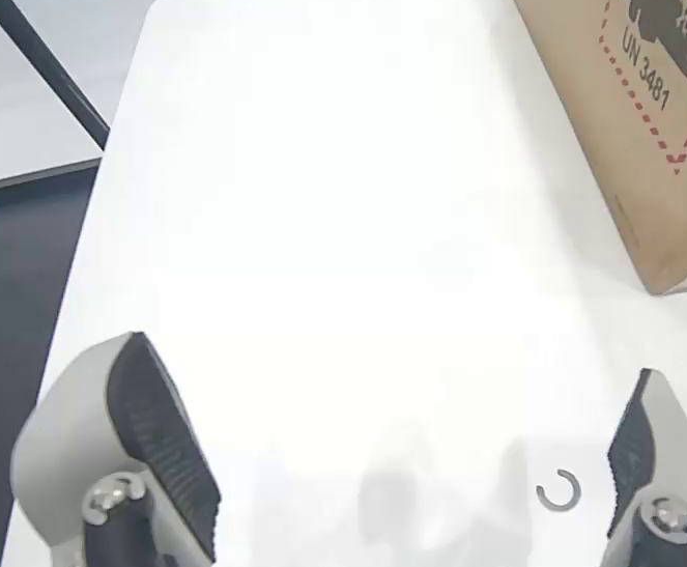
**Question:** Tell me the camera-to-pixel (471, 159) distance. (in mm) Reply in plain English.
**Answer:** About 309 millimeters.

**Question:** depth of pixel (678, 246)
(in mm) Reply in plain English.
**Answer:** I'd estimate 204 millimeters.

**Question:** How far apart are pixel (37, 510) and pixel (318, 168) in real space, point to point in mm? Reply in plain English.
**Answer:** I get 274 millimeters.

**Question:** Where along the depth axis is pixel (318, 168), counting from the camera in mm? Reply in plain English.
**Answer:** Roughly 333 millimeters.

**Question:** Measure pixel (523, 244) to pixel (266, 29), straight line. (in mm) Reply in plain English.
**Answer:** roughly 290 millimeters

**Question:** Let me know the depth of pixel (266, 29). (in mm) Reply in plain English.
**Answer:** Approximately 429 millimeters.

